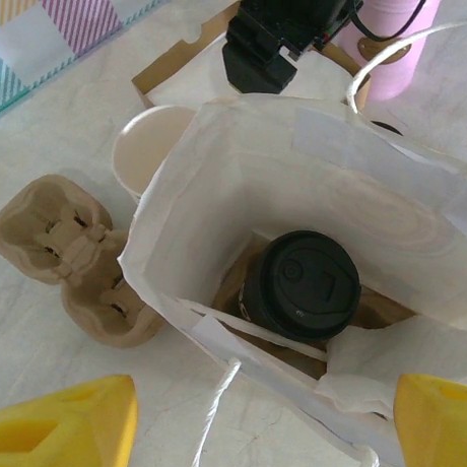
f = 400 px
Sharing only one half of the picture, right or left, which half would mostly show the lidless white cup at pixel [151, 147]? left
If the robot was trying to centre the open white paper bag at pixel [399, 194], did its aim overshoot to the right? no
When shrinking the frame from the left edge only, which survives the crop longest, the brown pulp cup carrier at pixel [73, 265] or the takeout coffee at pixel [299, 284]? the takeout coffee
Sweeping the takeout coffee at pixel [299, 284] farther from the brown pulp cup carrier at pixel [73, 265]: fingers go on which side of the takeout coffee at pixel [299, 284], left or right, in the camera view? left
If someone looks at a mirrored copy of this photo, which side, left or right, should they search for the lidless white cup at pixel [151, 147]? right
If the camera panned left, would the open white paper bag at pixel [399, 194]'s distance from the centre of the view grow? yes
